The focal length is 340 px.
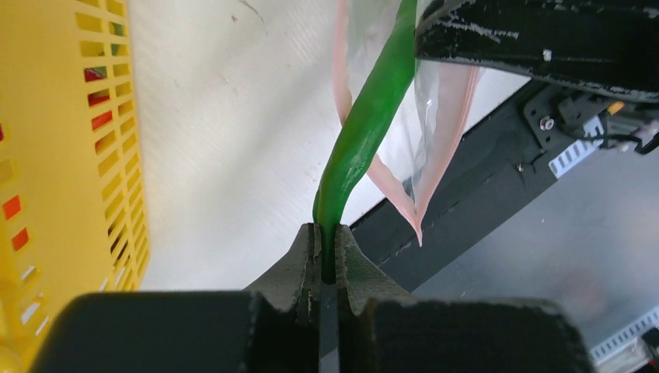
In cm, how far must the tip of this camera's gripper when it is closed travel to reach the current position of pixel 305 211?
22.7

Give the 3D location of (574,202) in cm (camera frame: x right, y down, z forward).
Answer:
(31.5, 0.9, 42.7)

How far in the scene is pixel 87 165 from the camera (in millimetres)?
204

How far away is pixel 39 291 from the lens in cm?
15.2

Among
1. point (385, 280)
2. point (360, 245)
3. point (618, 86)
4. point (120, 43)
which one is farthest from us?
point (360, 245)

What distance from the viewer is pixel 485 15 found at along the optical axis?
0.366 ft

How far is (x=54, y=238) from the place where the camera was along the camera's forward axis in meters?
0.166

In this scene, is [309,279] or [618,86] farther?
[618,86]

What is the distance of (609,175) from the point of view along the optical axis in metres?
0.418

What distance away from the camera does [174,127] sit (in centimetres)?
32.2

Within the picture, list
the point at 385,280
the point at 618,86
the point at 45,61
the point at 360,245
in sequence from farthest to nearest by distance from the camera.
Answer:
1. the point at 360,245
2. the point at 45,61
3. the point at 618,86
4. the point at 385,280

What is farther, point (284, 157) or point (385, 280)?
point (284, 157)

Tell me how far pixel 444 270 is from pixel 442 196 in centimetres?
10.9

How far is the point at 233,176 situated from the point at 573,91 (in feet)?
1.228

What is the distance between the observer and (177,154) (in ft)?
1.090

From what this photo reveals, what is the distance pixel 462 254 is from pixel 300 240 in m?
0.372

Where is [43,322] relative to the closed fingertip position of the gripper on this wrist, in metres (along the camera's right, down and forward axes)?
(-0.128, 0.039, 0.002)

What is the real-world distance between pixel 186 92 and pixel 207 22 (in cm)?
6.5

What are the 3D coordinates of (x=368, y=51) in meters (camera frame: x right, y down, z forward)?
(0.036, -0.137, 0.317)

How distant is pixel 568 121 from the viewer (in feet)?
1.187

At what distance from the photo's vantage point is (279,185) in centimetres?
35.9

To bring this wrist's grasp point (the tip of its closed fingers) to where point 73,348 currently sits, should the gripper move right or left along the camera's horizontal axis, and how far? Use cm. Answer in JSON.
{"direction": "left", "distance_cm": 2.1}

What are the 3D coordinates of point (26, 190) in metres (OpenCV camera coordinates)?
(-0.132, -0.002, 0.144)

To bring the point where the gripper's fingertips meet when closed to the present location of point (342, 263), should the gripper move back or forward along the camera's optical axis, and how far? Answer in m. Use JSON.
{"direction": "back", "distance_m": 0.055}

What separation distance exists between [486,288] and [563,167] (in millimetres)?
188

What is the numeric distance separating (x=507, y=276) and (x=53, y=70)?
51.5 centimetres

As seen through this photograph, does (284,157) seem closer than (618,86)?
No
